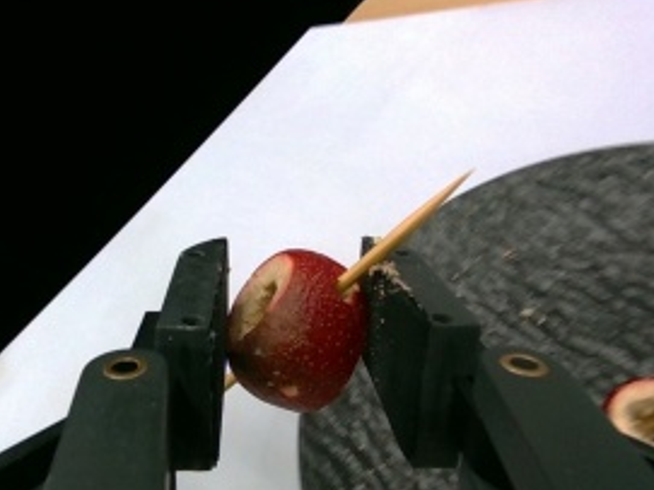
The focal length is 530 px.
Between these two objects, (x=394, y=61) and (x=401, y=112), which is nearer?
(x=401, y=112)

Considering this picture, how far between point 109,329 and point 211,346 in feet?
1.114

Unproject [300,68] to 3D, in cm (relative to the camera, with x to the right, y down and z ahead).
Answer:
(-2.8, -17.3, 51.9)

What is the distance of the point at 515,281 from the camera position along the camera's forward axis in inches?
8.77

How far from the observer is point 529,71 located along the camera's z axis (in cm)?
33.1

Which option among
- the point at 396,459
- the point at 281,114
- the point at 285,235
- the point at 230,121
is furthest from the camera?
the point at 230,121

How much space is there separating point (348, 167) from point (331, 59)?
0.179 m

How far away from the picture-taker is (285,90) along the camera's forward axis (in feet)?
1.648

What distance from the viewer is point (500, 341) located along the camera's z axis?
0.689 ft

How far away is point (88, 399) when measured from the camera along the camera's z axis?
2.37 inches

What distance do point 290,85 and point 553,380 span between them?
0.473 metres

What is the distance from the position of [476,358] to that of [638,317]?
14.3 centimetres

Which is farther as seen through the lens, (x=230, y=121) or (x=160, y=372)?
(x=230, y=121)

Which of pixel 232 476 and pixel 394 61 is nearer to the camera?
pixel 232 476

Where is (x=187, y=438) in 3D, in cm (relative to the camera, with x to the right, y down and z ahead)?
(-2.1, 2.9, 7.5)

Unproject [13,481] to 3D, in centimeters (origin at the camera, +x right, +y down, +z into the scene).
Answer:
(-3.8, 2.9, 5.9)

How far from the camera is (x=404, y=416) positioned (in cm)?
8.4

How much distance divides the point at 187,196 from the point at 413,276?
0.399 meters

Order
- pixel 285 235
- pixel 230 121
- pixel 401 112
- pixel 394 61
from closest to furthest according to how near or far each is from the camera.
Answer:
pixel 285 235 < pixel 401 112 < pixel 394 61 < pixel 230 121

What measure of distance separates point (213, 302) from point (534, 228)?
18.1 cm

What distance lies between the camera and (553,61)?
32.6cm

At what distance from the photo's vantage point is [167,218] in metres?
0.453

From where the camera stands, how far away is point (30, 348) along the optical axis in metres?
0.423
